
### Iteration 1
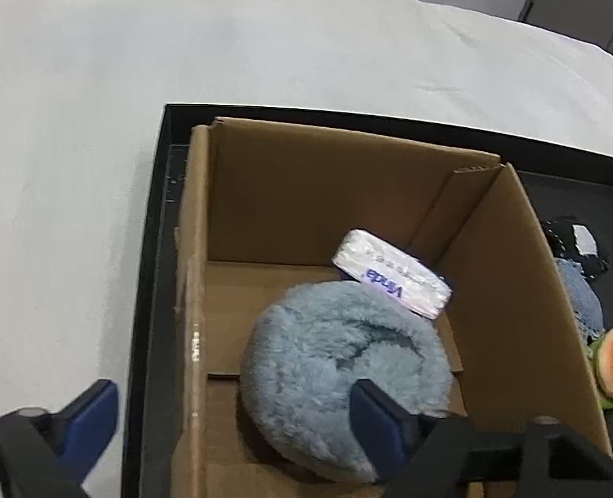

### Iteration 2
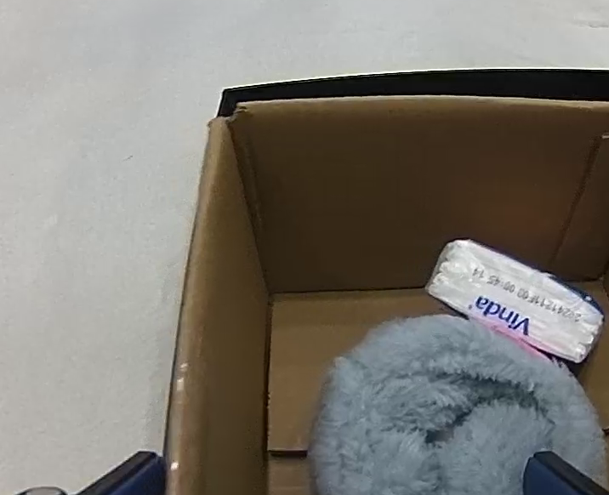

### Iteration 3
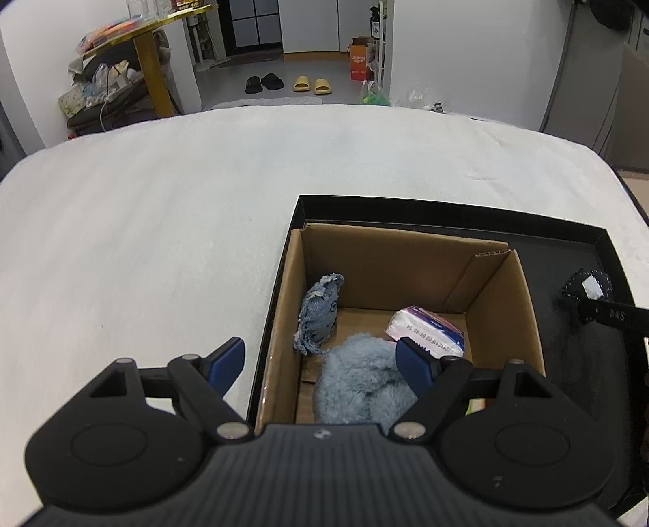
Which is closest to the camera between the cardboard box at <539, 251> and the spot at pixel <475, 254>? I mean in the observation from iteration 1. The cardboard box at <539, 251>.
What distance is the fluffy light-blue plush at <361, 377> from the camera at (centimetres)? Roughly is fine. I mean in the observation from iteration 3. 16 cm.
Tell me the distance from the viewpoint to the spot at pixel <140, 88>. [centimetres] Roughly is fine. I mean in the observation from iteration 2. 39 cm.
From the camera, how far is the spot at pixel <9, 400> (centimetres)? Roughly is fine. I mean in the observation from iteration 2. 26 cm.
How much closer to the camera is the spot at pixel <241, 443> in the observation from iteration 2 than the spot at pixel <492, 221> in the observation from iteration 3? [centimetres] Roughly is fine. 12 cm.
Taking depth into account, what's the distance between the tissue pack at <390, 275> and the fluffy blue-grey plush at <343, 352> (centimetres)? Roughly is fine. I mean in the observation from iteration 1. 4 cm.
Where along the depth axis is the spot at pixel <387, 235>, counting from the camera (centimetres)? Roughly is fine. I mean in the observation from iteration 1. 27 cm.
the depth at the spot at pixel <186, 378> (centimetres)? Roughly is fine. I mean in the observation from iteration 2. 14 cm.
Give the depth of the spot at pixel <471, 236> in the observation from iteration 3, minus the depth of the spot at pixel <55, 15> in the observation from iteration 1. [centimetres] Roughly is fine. -13 cm.
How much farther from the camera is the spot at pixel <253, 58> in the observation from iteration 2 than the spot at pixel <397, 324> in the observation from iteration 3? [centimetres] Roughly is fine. 21 cm.
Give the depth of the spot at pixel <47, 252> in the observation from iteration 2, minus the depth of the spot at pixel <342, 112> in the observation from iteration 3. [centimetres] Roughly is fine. -20 cm.
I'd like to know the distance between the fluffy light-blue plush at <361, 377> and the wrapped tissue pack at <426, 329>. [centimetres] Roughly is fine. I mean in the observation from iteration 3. 5 cm.
